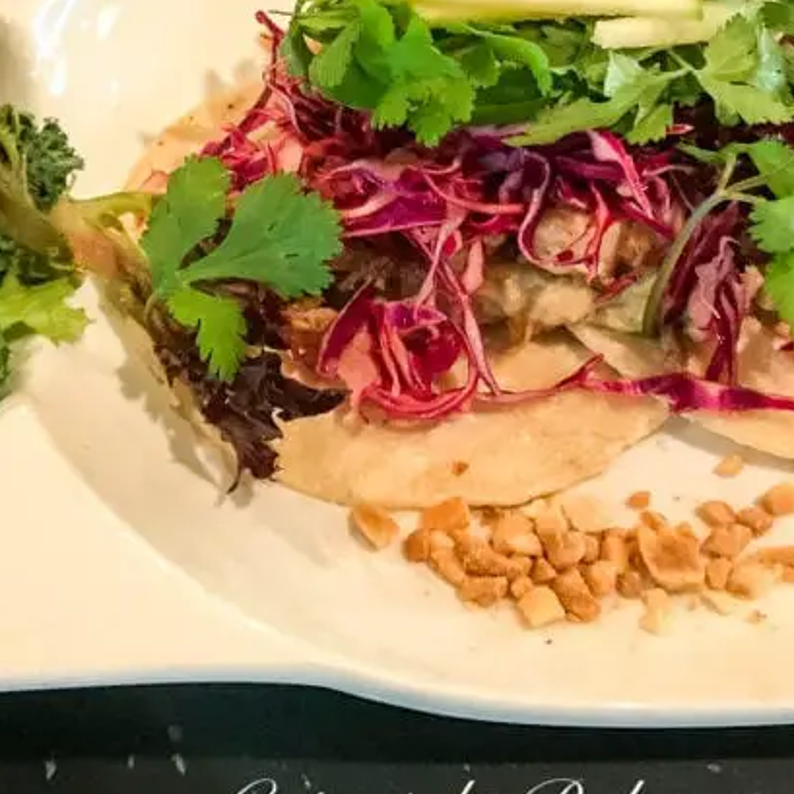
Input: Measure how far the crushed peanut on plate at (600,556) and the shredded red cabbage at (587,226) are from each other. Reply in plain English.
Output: Somewhere around 7.7 cm.
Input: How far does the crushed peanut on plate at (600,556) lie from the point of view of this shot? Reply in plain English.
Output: Close to 39.9 cm.
